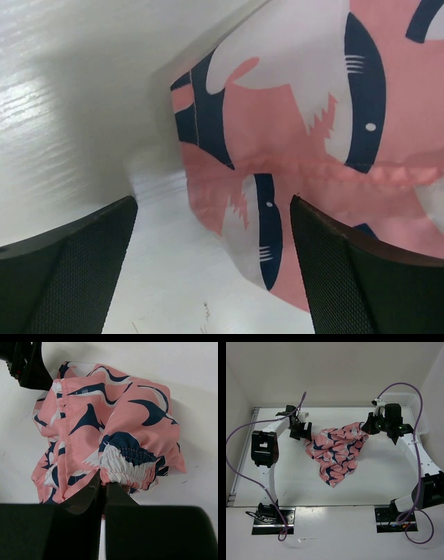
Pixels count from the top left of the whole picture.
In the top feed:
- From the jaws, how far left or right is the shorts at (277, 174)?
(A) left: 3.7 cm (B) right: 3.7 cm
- B
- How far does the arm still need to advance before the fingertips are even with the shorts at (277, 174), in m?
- 0.014 m
